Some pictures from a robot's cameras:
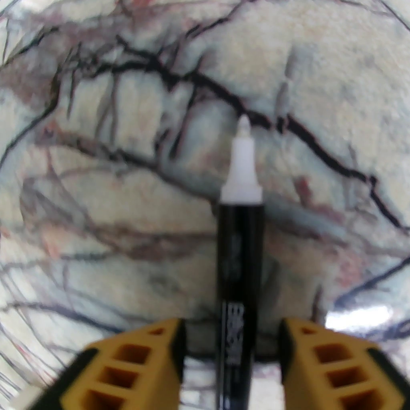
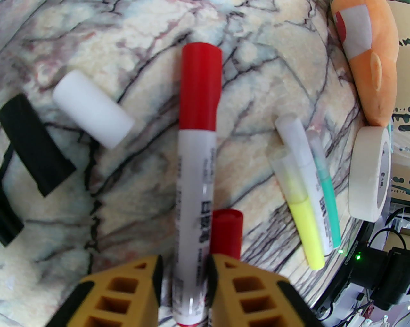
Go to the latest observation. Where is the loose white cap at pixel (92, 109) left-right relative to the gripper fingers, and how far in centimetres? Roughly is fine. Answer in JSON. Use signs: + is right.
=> {"right_cm": -3}
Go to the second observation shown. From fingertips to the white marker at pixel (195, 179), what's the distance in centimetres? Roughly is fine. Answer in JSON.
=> {"result_cm": 4}
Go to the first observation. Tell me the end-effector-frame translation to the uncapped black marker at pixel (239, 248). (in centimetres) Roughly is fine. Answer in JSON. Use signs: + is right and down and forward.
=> {"right_cm": 1, "down_cm": -3, "forward_cm": 0}
